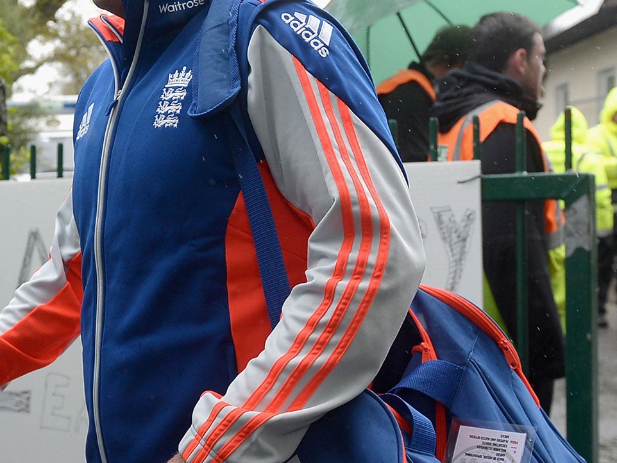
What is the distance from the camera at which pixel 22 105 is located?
1517 cm

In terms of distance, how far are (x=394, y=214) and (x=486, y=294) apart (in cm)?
211

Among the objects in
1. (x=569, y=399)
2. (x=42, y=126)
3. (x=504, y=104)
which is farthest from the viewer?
(x=42, y=126)

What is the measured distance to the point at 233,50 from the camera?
1.70m

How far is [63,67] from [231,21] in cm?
2603

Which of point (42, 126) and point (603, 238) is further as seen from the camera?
point (42, 126)

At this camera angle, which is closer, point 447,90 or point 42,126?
point 447,90

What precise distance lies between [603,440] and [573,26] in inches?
488

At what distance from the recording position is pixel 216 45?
1706mm

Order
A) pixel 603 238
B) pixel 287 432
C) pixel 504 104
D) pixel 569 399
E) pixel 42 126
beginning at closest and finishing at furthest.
pixel 287 432, pixel 569 399, pixel 504 104, pixel 603 238, pixel 42 126

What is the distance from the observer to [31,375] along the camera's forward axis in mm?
4001

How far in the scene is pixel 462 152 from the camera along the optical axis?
13.4 feet

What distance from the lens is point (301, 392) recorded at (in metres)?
1.49

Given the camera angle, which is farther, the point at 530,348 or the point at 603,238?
the point at 603,238

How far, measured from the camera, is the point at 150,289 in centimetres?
176

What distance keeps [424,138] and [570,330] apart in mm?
1833

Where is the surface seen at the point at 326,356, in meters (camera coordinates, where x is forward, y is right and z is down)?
(1.50, 0.02, 0.16)

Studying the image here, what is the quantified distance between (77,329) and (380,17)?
3122mm

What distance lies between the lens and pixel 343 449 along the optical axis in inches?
61.0

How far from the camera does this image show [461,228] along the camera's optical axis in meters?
3.34

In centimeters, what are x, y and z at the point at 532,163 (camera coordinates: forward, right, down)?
(395, 75, -23)

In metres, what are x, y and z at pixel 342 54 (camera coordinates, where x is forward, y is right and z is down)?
(1.69, 0.05, -0.26)

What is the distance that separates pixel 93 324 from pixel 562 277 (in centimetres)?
317
